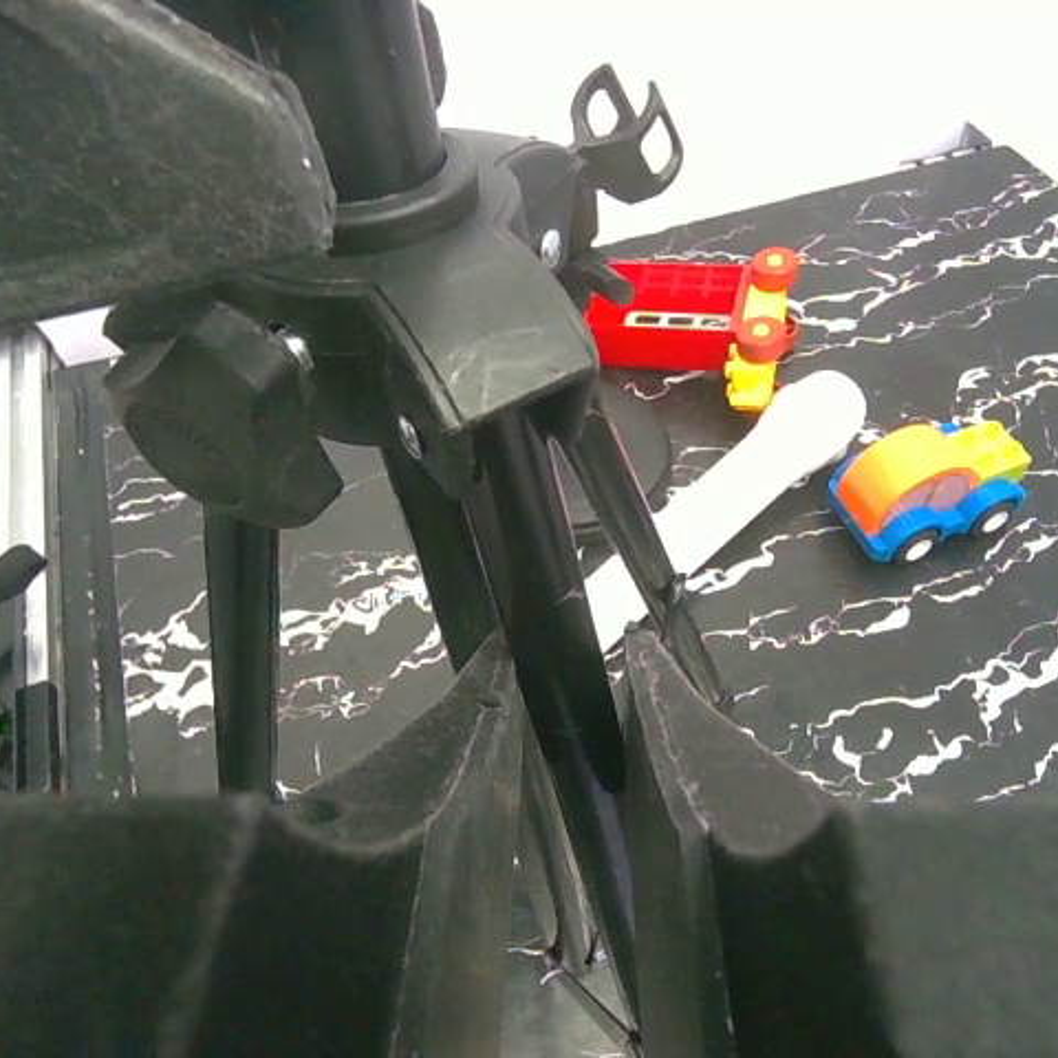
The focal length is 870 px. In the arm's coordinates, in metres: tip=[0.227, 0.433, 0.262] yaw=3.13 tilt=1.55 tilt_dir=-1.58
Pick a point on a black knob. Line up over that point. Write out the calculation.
Black knob: pixel (212, 391)
Where the gripper would land: (574, 652)
Gap right in the picture ≈ -0.047 m
Gap up in the picture ≈ 0.009 m
Picture right, in the arm's axes = (cos(yaw), sin(yaw)) = (cos(3.13), sin(3.13)) = (-1.000, 0.012)
Picture up, in the arm's axes = (-sin(yaw), cos(yaw)) = (-0.012, -1.000)
Move = gap right × picture right + gap up × picture up = -0.047 × (-1.000, 0.012) + 0.009 × (-0.012, -1.000) = (0.047, -0.010) m
Goal = tip + move = (0.227, 0.433) + (0.047, -0.010) = (0.274, 0.423) m
Distance to move = √(0.047² + (-0.010)²) = 0.048 m
Already lined up (within 0.02 m)? 0.048 ≥ 0.02, so no
